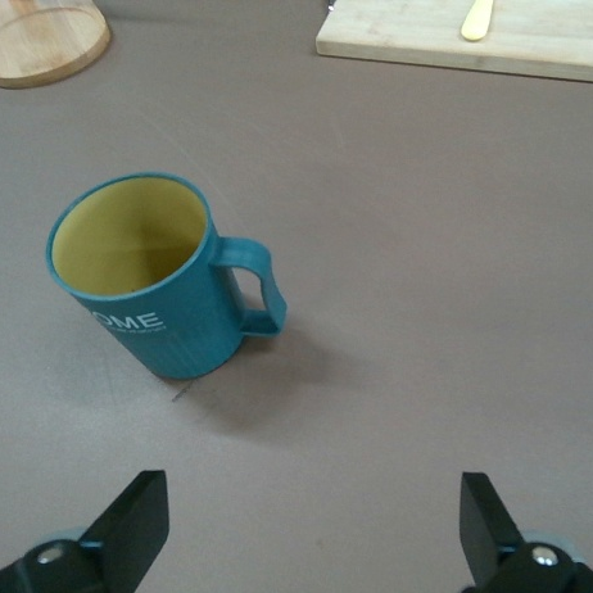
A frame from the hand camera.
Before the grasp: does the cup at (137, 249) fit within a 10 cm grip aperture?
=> yes
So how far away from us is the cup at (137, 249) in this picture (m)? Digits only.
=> 0.303
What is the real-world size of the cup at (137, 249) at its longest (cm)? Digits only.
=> 11.8
